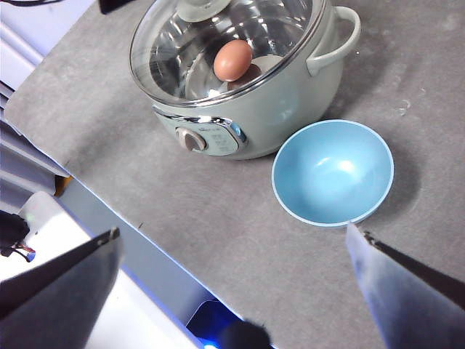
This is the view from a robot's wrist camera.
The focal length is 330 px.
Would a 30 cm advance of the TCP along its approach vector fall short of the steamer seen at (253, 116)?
No.
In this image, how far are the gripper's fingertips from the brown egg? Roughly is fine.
34 cm.
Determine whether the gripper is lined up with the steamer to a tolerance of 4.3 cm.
Yes.
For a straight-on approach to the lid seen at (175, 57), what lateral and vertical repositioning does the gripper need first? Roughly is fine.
9 cm left / 6 cm up.
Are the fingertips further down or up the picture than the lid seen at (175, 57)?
Down.
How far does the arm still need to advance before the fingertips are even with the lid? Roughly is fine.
37 cm.
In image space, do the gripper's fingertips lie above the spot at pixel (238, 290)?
Yes.
